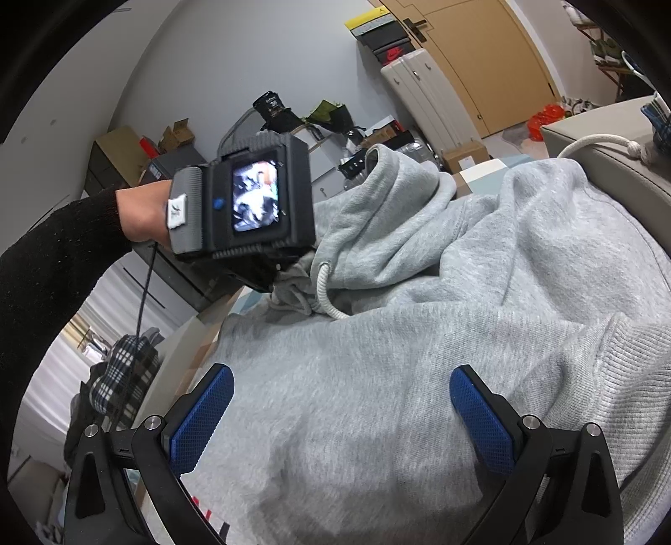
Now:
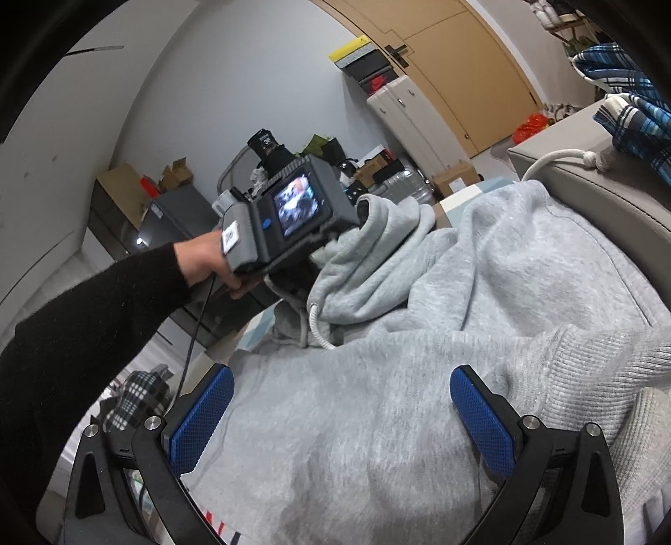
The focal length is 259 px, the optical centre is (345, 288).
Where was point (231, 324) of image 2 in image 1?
[224, 288]
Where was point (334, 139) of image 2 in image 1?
[343, 106]
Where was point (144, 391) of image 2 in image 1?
[131, 357]
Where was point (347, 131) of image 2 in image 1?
[357, 99]
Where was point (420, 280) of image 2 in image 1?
[453, 246]
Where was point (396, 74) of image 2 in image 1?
[414, 47]
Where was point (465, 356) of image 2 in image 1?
[511, 338]
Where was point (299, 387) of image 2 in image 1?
[303, 361]
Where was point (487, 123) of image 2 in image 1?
[502, 106]
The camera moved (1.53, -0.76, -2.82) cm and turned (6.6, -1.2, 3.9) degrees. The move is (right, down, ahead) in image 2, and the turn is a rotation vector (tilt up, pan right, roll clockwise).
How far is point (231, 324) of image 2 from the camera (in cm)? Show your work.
Match in image 1: (224, 288)
Lens distortion: too large to triangulate
Depth ≈ 219.9 cm
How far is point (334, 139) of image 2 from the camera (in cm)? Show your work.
Match in image 1: (343, 106)
Lens distortion: too large to triangulate
Depth ≈ 133.8 cm
